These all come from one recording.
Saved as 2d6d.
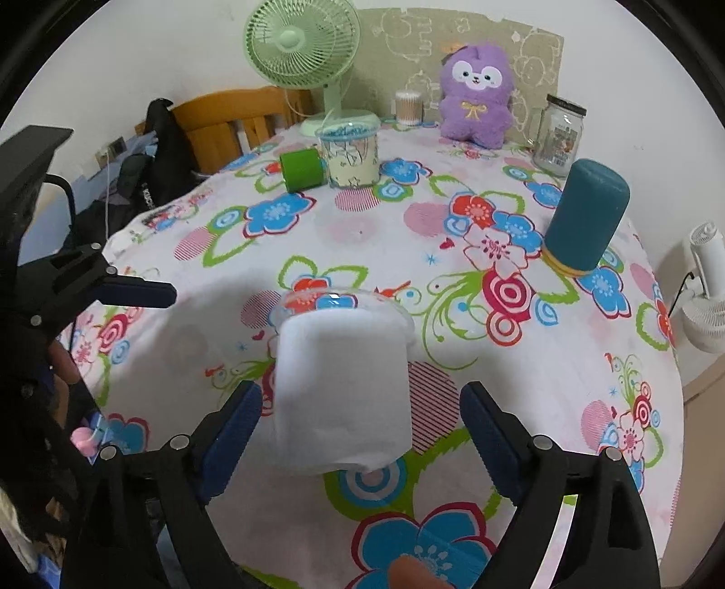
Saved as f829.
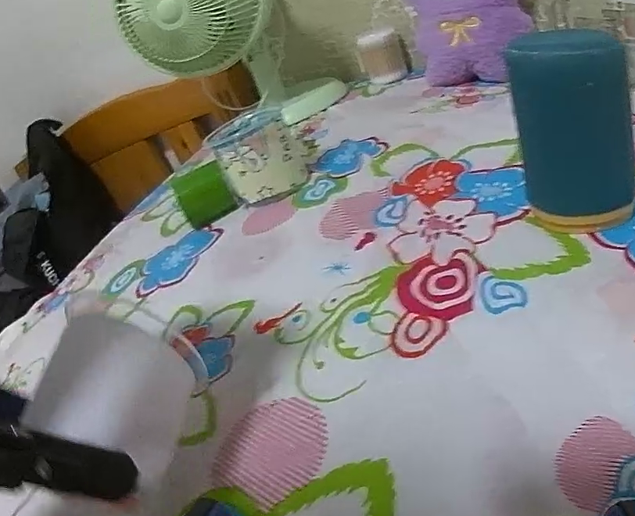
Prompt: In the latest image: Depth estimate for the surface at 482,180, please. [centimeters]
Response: Approx. 32.3 centimetres.

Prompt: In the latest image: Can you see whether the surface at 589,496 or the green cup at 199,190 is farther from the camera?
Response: The green cup at 199,190.

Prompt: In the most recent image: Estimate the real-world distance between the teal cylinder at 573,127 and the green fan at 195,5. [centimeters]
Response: Approx. 46.8 centimetres.

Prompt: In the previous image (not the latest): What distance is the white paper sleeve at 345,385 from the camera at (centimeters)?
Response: Approx. 11.5 centimetres.

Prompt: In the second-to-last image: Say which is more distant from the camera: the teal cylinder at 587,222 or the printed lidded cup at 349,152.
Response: The printed lidded cup.

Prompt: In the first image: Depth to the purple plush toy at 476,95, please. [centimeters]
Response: Approx. 34.6 centimetres.

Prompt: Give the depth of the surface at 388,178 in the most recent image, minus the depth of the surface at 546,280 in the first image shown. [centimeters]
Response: 16.1 centimetres.

